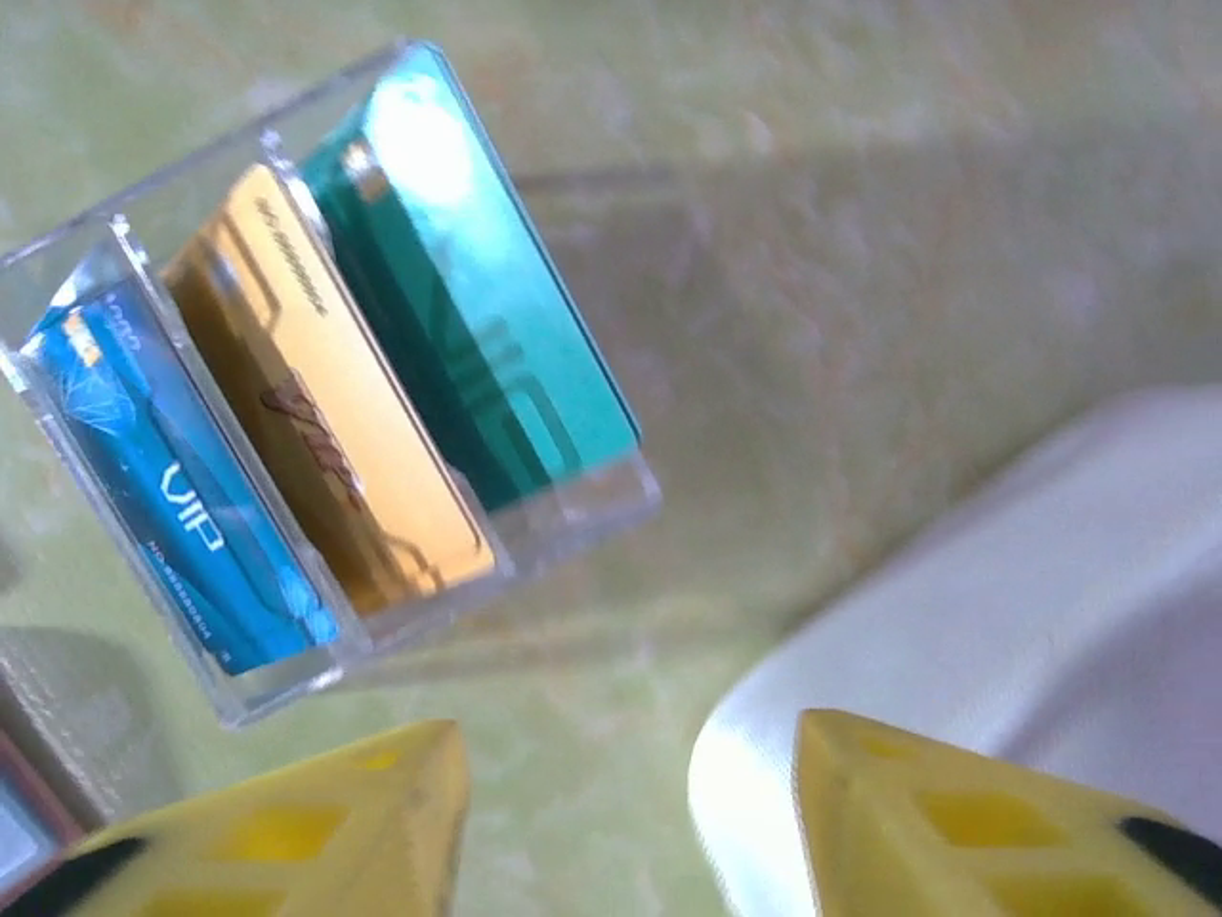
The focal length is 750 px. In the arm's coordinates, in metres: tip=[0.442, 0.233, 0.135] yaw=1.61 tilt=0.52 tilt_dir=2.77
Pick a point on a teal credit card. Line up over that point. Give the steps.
Teal credit card: at (447, 268)
Going straight down, the gripper lands at: (535, 607)
Error right in the picture ~ -0.021 m
Error up in the picture ~ 0.078 m
Picture right, in the arm's axes = (cos(yaw), sin(yaw)) = (cos(1.61), sin(1.61)) = (-0.039, 0.999)
Picture up, in the arm's axes = (-sin(yaw), cos(yaw)) = (-0.999, -0.039)
Move = error right * picture right + error up * picture up = -0.021 * (-0.039, 0.999) + 0.078 * (-0.999, -0.039) = (-0.077, -0.024) m
New position = tip + move = (0.442, 0.233) + (-0.077, -0.024) = (0.365, 0.209) m
Length of the move = sqrt((-0.077)**2 + (-0.024)**2) = 0.081 m
Lined up before the move (within 0.02 m)? 0.081 >= 0.02, so no
